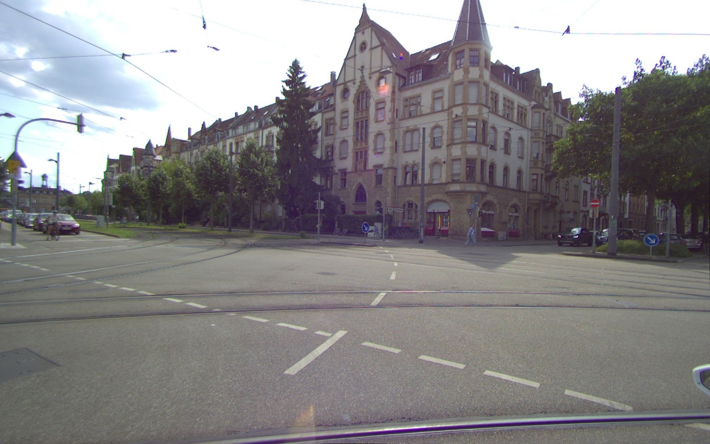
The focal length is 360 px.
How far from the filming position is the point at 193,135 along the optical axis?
7879 cm

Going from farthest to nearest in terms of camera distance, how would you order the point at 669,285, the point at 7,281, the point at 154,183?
the point at 154,183
the point at 669,285
the point at 7,281

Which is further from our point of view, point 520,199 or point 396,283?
point 520,199

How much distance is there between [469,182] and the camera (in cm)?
3454

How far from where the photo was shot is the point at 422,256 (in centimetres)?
1548

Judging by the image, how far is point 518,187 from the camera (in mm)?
41574

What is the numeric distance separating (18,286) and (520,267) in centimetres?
1343

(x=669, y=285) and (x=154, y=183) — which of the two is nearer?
(x=669, y=285)

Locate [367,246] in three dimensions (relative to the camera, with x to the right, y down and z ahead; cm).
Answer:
(53, 117, 2005)

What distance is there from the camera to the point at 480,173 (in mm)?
35766

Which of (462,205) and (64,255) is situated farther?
(462,205)

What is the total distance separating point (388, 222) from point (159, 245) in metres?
21.7

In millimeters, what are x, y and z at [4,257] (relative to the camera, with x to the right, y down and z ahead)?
(-10836, 971, 11159)

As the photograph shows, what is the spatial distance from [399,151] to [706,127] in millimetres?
24520

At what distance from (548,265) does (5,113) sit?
1370 inches

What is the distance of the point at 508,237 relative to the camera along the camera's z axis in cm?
3973

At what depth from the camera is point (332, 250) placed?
17024mm

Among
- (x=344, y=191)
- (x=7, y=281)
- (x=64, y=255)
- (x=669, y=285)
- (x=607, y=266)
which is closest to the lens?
(x=7, y=281)

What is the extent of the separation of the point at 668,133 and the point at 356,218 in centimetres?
2460

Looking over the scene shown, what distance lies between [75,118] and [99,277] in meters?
14.4

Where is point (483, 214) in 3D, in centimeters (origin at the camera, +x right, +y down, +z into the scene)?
(1448, -109, 4182)

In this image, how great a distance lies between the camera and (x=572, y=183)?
175 ft

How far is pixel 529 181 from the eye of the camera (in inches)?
1697
